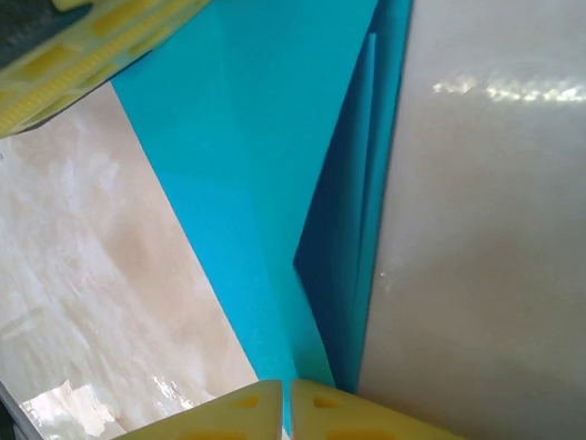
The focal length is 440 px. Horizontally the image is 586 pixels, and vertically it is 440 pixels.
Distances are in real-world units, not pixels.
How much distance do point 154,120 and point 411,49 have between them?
6.5 cm

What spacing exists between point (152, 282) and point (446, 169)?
9.5cm

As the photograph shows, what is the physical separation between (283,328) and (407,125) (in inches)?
1.98

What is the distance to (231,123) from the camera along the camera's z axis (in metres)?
0.089

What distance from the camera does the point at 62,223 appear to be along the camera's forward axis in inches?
6.46

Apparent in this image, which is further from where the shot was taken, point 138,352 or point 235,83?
point 138,352

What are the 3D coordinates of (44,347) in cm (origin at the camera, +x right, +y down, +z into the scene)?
(-12.5, 6.4, 21.4)

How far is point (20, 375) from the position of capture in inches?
10.27

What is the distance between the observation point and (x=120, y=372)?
15.9 centimetres

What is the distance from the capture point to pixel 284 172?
8.4 centimetres

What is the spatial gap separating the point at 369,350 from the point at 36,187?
0.507 feet

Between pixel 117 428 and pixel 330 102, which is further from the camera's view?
pixel 117 428

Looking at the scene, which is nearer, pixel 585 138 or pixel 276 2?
pixel 585 138

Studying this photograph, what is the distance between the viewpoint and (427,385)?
7.4 cm

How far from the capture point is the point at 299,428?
0.068 meters

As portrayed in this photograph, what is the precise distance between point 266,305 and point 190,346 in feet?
0.129

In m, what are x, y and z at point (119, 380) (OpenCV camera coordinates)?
(-0.066, 0.061, 0.161)

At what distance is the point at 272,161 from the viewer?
0.085 metres

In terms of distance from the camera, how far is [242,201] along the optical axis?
9.3cm

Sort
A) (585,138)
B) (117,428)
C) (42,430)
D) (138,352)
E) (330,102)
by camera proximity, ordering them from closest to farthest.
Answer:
(585,138) → (330,102) → (138,352) → (117,428) → (42,430)

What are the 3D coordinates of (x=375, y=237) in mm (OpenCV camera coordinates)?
(14, 3, 75)

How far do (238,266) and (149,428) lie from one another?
0.040m

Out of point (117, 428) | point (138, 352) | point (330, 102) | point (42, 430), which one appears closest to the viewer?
point (330, 102)
